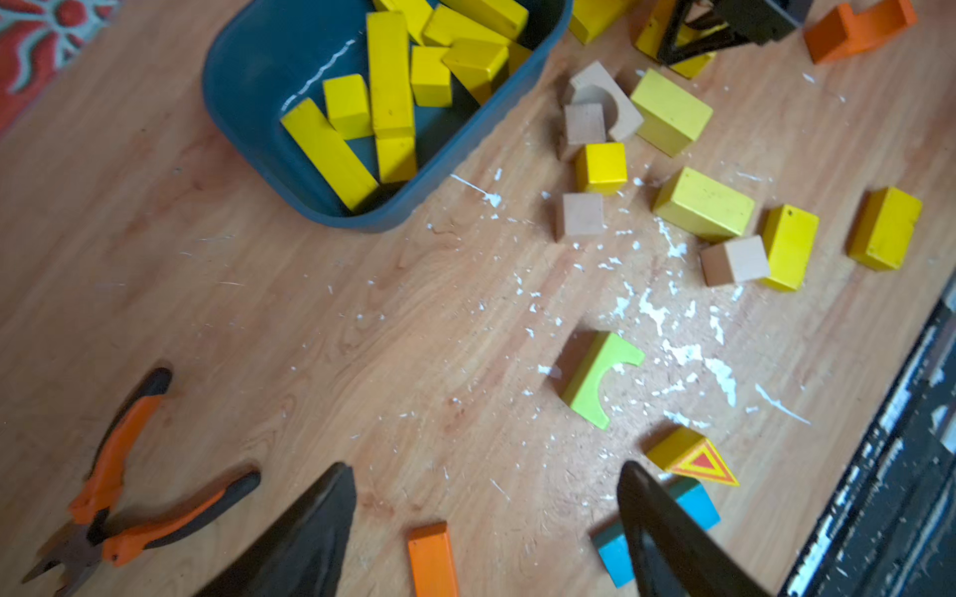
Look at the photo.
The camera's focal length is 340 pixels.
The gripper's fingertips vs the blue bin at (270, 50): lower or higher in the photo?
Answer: lower
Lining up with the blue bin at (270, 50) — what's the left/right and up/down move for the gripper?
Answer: 0.157 m left; 0.124 m up
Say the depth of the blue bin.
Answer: 0.247 m
